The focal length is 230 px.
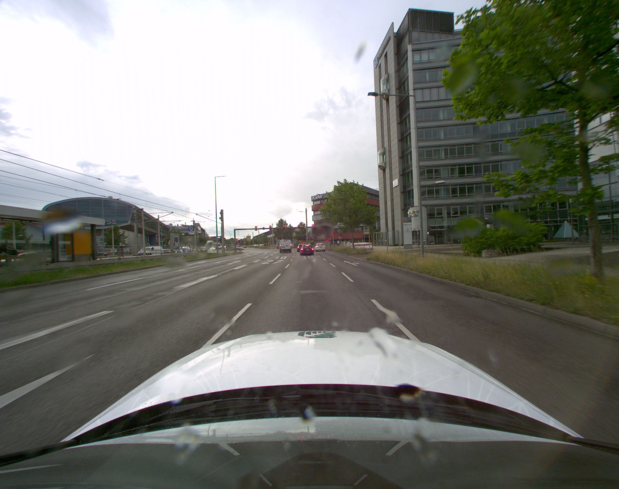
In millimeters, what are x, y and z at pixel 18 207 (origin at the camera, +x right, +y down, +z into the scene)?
(-13748, -1616, 10785)

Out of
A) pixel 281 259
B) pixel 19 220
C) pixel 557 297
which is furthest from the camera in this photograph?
pixel 281 259

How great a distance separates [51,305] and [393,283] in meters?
10.3

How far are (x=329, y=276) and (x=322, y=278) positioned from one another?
0.59 meters

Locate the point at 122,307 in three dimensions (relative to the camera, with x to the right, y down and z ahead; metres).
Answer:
(-4.82, 1.60, 5.82)

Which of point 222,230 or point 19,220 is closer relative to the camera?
point 19,220

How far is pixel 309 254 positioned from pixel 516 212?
36704 mm

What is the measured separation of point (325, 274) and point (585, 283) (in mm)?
8246

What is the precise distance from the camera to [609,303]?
426cm

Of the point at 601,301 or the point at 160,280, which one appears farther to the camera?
the point at 160,280

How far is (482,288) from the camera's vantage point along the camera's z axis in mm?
6829

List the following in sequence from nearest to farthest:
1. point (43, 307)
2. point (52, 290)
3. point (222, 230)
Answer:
1. point (43, 307)
2. point (52, 290)
3. point (222, 230)

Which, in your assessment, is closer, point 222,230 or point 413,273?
point 413,273

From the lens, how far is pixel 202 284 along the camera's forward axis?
29.7ft

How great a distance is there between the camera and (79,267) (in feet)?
44.2

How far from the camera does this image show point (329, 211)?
101 ft

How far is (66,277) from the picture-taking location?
10.7 m

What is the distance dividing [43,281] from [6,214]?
380 centimetres

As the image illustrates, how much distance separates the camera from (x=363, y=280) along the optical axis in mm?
9261

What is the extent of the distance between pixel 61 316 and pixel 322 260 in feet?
56.0

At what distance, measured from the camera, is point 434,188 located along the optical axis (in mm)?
40913

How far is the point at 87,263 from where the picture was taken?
14.2 m

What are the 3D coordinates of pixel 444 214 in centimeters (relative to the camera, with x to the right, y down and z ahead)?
(2311, -496, 4088)
